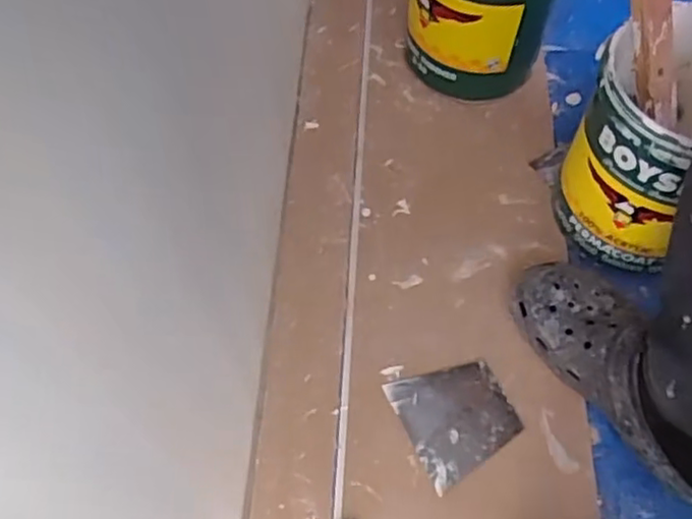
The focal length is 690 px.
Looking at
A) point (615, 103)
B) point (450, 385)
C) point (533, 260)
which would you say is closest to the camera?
point (615, 103)

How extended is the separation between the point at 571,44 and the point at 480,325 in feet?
1.42

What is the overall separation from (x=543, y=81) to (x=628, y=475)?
483mm

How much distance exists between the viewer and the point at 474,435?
2.035ft

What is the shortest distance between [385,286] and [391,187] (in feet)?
0.41

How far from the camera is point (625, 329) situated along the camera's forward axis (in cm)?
60.0

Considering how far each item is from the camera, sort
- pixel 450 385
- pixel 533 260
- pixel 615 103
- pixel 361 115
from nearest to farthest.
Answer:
pixel 615 103
pixel 450 385
pixel 533 260
pixel 361 115

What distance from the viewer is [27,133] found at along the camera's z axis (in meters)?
0.66

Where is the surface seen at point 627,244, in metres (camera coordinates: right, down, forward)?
(0.270, -0.014, 0.663)

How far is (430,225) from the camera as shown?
0.74 metres

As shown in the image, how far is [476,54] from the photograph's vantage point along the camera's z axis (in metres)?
0.76

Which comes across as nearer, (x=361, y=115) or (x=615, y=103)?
(x=615, y=103)

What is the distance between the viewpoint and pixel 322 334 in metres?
0.68

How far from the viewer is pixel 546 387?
25.26 inches

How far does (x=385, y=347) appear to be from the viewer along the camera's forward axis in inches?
26.31

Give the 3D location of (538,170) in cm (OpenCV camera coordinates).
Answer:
(21.6, -10.0, 77.5)

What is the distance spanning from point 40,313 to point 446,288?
1.365 feet

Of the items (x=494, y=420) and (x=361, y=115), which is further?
(x=361, y=115)

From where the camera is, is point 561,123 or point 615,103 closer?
point 615,103

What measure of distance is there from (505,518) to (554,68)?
0.56 metres

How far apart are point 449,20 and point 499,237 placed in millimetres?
236

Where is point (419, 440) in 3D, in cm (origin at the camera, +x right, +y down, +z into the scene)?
(6.6, 16.2, 62.0)

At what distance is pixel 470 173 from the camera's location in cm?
77.6
